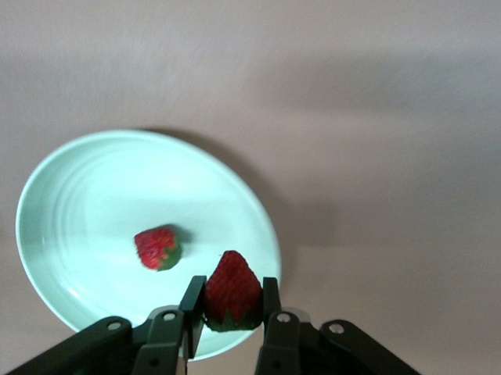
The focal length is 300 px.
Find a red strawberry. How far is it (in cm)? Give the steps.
Location: (233, 292)
Endpoints: (233, 251), (233, 330)
Apparent size = 330 - 251 = 79 px
True size: about 3.8 cm
Distance = focal length * true size / apparent size = 300 * 3.8 / 79 = 14.4 cm
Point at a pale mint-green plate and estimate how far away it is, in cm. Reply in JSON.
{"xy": [112, 185], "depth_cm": 22.7}
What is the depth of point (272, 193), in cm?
22.3
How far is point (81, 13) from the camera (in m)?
0.191
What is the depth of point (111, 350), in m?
0.102
